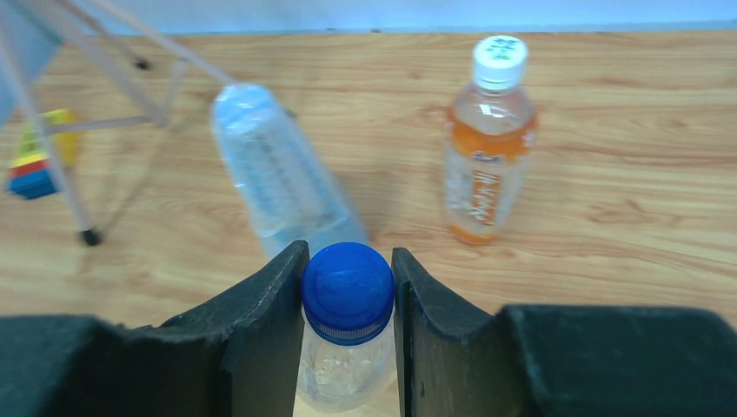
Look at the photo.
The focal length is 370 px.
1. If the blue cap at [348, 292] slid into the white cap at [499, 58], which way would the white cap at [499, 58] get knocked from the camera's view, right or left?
right
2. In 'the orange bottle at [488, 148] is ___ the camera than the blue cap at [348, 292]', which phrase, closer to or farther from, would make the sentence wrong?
closer to
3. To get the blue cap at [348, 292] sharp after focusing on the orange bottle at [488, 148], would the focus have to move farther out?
no
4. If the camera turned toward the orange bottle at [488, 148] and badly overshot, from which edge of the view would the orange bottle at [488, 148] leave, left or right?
left
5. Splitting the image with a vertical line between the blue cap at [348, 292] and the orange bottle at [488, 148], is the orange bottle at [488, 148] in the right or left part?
right
